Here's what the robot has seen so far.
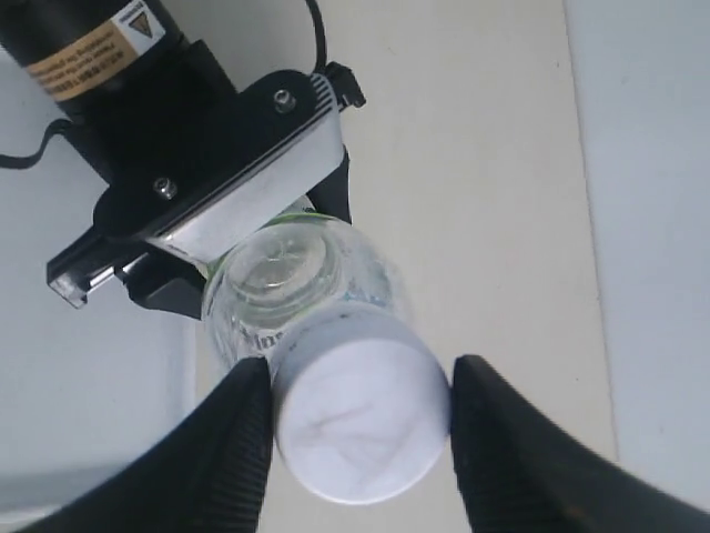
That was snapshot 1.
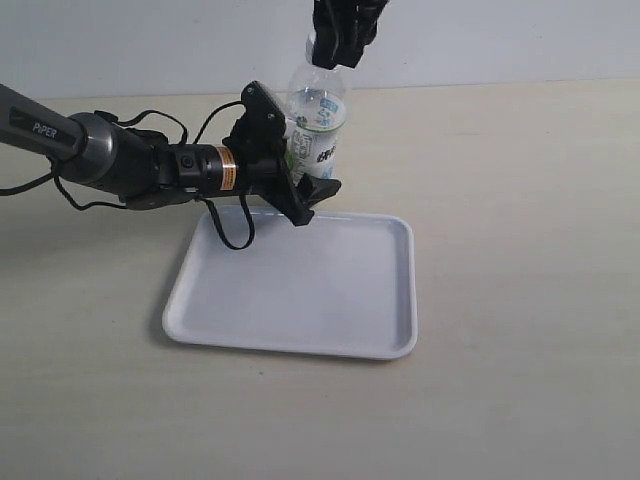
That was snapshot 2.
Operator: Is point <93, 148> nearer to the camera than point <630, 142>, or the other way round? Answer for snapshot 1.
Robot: point <93, 148>
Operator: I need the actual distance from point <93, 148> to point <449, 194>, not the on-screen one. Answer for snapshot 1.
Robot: 24.7 centimetres
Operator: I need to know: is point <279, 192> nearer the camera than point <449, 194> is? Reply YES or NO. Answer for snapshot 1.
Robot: YES
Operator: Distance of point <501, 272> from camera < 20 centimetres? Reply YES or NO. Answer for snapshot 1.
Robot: NO
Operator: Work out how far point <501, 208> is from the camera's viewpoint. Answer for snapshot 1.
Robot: 40.1 centimetres
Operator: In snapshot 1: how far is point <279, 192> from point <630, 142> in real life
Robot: 31.0 centimetres
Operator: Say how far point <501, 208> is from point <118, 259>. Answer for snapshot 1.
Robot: 26.8 centimetres
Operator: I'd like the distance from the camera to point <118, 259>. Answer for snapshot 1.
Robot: 24.2 centimetres
